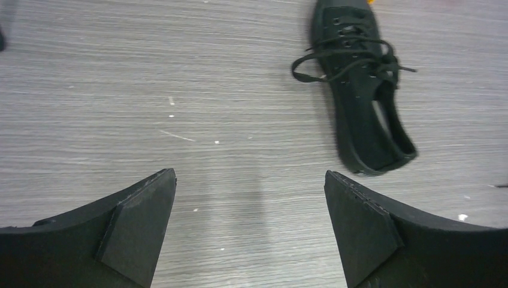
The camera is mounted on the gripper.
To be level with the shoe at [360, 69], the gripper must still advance 15.6cm.
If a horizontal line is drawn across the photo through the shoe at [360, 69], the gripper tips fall below it.
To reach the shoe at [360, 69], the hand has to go right.
